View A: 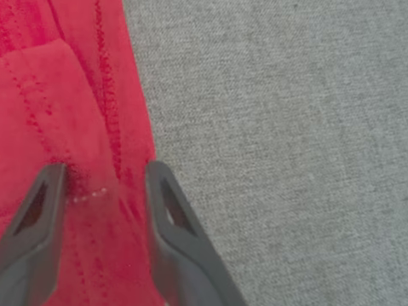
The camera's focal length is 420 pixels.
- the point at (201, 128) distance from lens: 5.6 in
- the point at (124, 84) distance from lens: 5.7 in
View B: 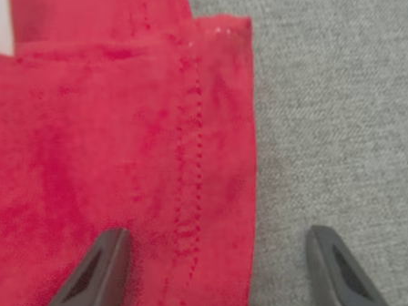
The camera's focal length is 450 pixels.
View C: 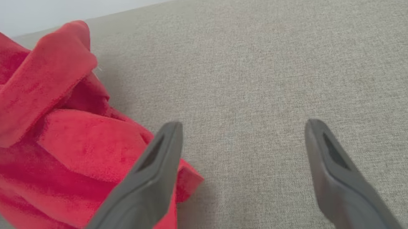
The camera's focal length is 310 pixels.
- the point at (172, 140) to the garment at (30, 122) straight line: 5.9 in
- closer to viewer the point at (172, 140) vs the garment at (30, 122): the point at (172, 140)
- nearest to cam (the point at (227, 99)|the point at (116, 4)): the point at (227, 99)
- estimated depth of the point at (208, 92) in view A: 5.8 in
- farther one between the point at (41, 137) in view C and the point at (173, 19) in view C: the point at (173, 19) in view C
